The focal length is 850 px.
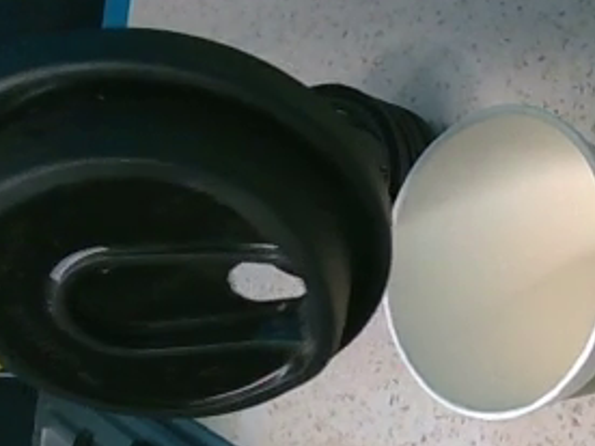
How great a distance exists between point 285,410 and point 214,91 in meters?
0.38

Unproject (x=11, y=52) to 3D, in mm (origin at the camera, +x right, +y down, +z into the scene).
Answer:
(-45, -27, 148)

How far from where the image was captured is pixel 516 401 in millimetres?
220

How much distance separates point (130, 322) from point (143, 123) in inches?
1.72

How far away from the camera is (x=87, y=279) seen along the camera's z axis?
158 mm

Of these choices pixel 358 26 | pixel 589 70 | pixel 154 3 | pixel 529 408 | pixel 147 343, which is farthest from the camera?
pixel 154 3

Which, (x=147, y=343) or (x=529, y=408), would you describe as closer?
(x=147, y=343)

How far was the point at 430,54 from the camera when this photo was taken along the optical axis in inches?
16.90

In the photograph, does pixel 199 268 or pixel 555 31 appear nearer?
pixel 199 268

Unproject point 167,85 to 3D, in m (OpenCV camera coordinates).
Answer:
(-0.020, -0.022, 0.142)

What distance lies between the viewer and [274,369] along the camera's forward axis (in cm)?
16.5

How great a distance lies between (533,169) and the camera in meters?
0.26

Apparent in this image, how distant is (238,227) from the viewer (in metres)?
0.15

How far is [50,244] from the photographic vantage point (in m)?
0.15

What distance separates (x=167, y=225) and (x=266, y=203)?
2.0 centimetres

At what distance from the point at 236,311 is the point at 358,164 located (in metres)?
0.04

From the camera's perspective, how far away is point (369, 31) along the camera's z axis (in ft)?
1.55

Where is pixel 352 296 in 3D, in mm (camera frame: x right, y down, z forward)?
(11, 14, 162)

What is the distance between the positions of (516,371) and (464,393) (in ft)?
0.05

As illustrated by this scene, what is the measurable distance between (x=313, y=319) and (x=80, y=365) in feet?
0.15

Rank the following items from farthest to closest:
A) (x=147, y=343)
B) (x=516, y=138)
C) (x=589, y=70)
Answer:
(x=589, y=70)
(x=516, y=138)
(x=147, y=343)

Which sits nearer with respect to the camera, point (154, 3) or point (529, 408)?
point (529, 408)

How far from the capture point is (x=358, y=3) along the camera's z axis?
0.48m
